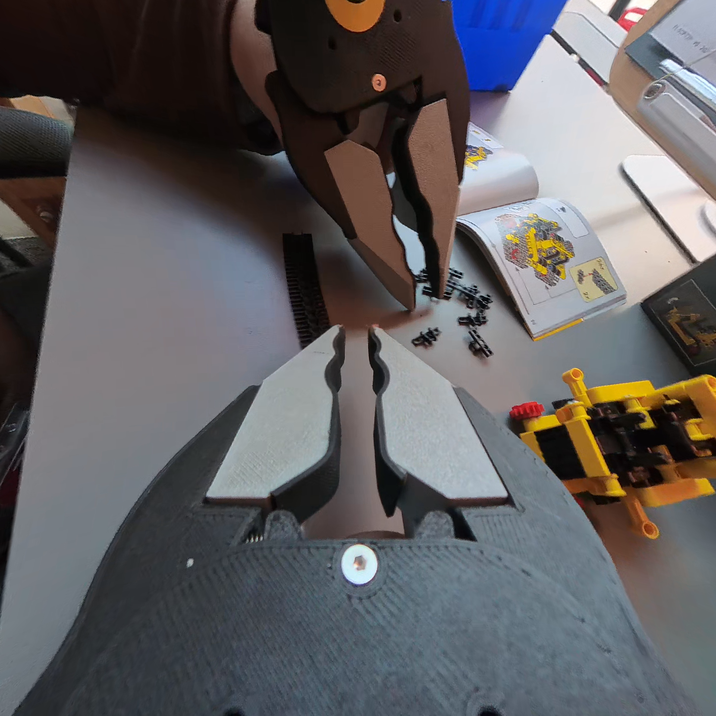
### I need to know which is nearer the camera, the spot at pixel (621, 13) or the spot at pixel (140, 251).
the spot at pixel (140, 251)

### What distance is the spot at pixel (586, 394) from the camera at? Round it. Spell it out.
seven inches

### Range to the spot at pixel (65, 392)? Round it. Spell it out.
six inches

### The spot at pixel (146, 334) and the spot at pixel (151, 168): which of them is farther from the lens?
the spot at pixel (151, 168)

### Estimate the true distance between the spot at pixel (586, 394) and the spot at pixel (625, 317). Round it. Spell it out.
four inches

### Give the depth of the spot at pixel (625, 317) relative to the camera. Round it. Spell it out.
nine inches

